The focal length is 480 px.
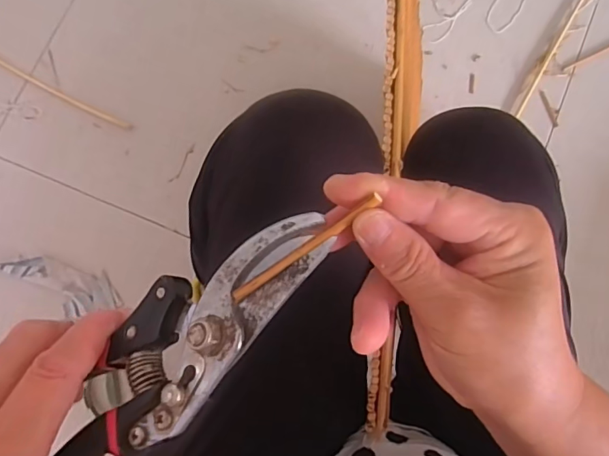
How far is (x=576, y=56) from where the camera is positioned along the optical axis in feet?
2.402

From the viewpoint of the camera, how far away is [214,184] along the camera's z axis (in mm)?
337

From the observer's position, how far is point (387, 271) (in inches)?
7.06

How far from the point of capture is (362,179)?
175 mm

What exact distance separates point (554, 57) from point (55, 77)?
797mm

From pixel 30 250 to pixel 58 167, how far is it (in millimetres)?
129

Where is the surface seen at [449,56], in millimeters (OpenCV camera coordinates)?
(238, -281, 749)

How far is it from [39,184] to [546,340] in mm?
758

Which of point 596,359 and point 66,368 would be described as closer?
point 66,368

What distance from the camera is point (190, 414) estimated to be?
7.58 inches

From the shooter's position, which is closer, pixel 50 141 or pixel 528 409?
pixel 528 409

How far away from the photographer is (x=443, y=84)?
2.446 feet

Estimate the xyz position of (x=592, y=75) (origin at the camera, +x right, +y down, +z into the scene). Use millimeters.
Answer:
(469, -247, 723)

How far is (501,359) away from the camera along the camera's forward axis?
172mm

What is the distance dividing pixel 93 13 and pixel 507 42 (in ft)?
2.187

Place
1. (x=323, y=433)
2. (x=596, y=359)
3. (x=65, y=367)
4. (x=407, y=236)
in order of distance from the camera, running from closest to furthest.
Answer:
1. (x=407, y=236)
2. (x=65, y=367)
3. (x=323, y=433)
4. (x=596, y=359)

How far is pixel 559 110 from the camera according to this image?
72.6 centimetres

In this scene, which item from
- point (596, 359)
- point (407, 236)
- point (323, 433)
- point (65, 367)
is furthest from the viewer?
point (596, 359)

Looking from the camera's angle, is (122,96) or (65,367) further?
(122,96)

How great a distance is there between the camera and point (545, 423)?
0.182 meters

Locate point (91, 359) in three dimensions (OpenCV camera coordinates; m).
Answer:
(-0.086, 0.053, 0.207)

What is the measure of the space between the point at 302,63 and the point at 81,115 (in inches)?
13.86

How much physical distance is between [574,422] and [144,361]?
0.589ft
